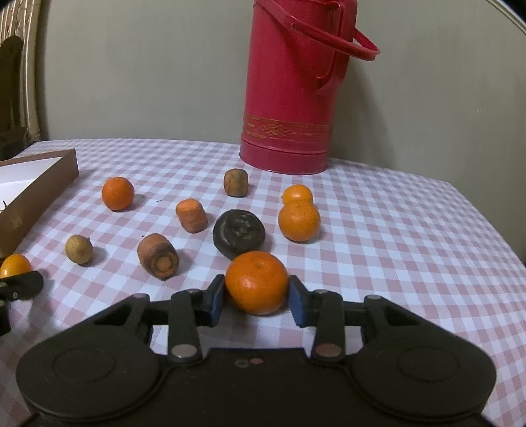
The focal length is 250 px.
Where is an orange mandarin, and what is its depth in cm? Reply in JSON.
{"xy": [256, 282], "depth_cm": 12.5}
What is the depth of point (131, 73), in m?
0.443
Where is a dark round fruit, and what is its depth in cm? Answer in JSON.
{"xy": [239, 232], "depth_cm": 19.3}
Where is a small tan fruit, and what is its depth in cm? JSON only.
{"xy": [78, 249], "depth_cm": 15.9}
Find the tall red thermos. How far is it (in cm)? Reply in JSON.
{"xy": [291, 89], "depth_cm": 29.7}
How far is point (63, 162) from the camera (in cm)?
26.4
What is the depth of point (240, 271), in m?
0.130
